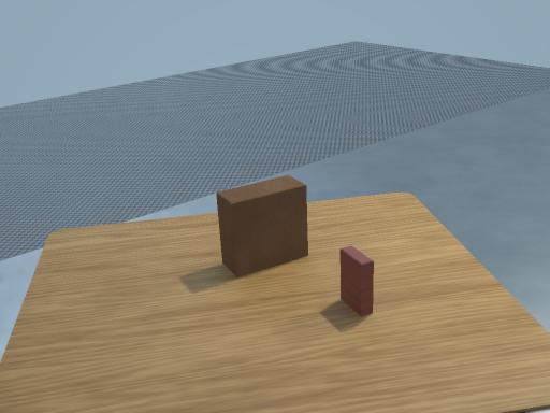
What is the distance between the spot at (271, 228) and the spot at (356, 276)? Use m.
0.111 metres.
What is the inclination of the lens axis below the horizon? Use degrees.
23 degrees.
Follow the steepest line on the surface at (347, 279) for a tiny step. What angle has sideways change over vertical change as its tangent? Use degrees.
0 degrees.
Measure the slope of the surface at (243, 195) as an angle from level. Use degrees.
2 degrees.
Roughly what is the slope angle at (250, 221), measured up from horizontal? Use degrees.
90 degrees.
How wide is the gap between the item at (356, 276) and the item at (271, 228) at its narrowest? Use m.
0.084 metres.
